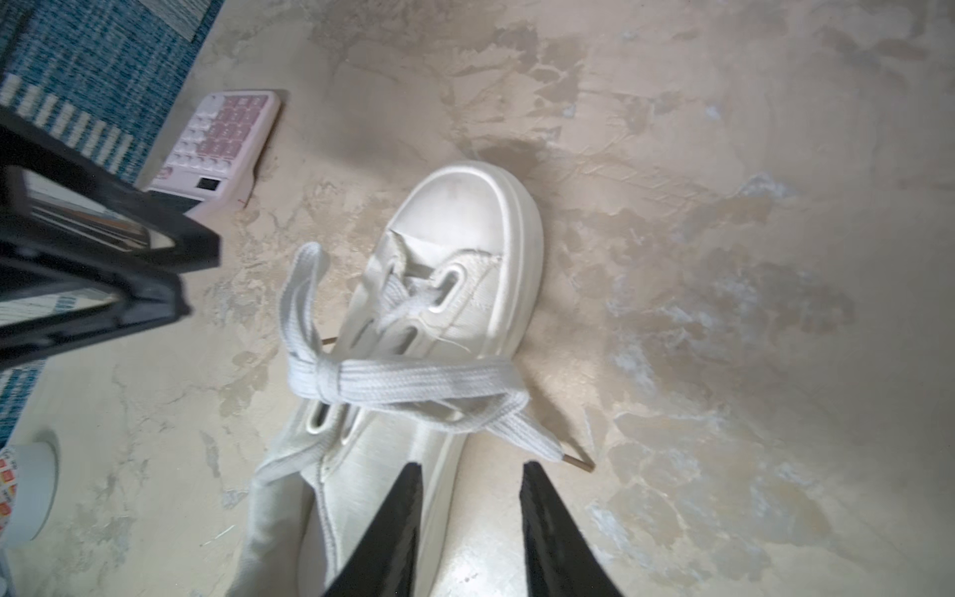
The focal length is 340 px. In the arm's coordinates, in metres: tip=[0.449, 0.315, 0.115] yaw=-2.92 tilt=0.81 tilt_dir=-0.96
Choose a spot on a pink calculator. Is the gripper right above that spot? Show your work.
Pink calculator: pixel (217, 145)
Going straight down, the gripper lands at: (528, 446)
Error right in the image ≈ -0.276 m
Error up in the image ≈ 0.233 m
Image right, in the arm's axes = (cos(yaw), sin(yaw)) = (cos(-2.92), sin(-2.92)) = (-0.976, -0.220)
Image up, in the arm's axes = (-sin(yaw), cos(yaw)) = (0.220, -0.976)
Move = error right × image right + error up × image up = -0.276 × (-0.976, -0.220) + 0.233 × (0.220, -0.976) = (0.321, -0.167) m
Goal = tip + move = (0.449, 0.315) + (0.321, -0.167) = (0.770, 0.148) m
Distance to move = √(0.321² + (-0.167)²) = 0.362 m
Lined up (within 0.02 m)? 0.362 ≥ 0.02, so no
